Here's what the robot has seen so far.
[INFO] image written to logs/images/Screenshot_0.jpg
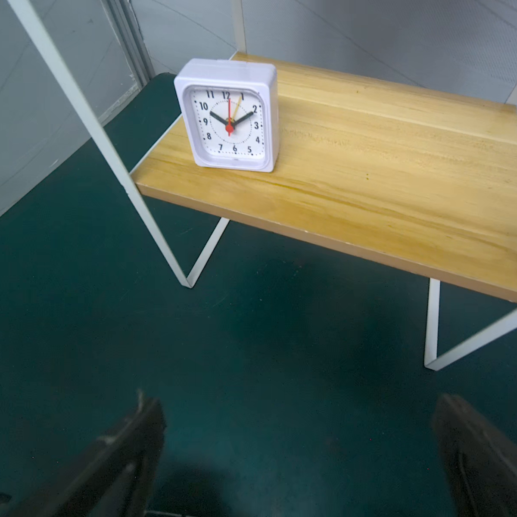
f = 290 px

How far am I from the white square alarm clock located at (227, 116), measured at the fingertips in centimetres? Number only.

17.1

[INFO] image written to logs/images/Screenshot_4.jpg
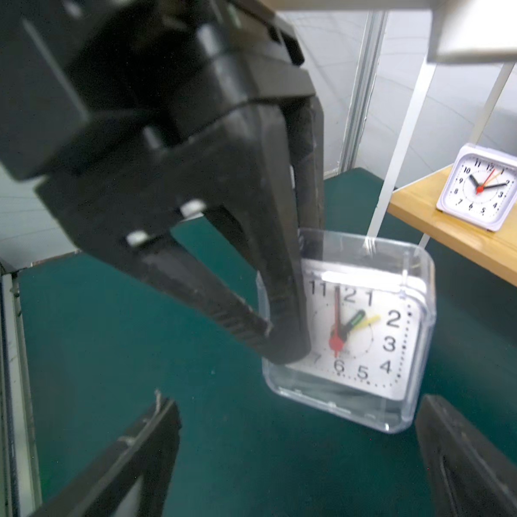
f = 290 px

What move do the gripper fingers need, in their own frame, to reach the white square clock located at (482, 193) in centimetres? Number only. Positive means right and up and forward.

[17.1, 1.3, 20.2]

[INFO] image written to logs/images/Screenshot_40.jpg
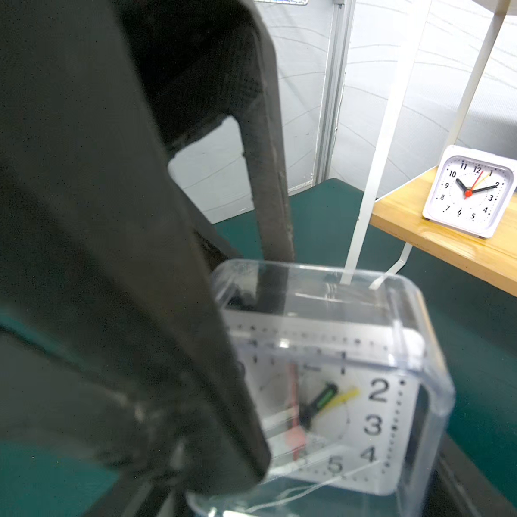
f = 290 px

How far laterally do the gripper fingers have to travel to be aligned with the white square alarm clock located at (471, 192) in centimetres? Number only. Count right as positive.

14.5

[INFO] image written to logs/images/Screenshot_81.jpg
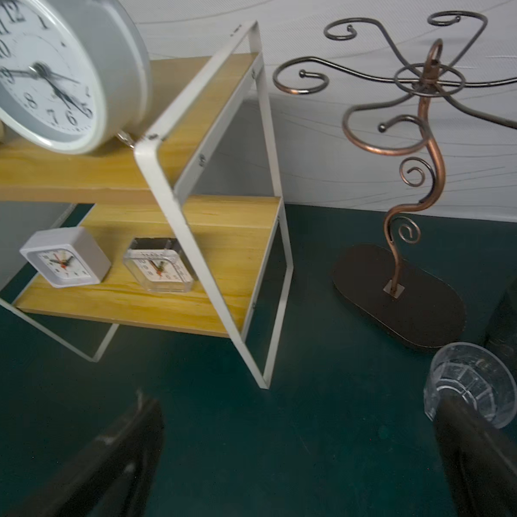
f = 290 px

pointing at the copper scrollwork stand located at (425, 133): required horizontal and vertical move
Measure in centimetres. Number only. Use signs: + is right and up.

[11.8, 5.9]

